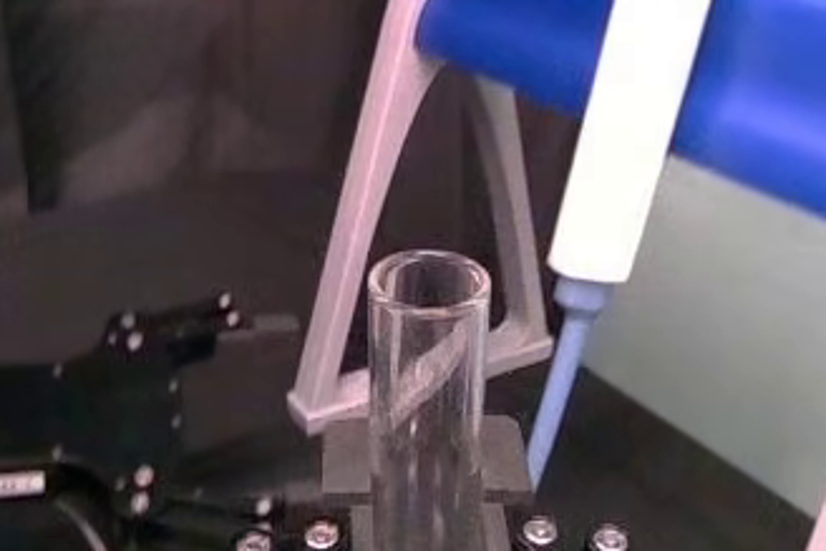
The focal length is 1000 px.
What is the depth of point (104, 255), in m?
0.718
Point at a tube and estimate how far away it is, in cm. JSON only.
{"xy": [429, 295], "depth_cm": 14.2}
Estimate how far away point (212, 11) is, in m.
0.805
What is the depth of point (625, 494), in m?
0.484
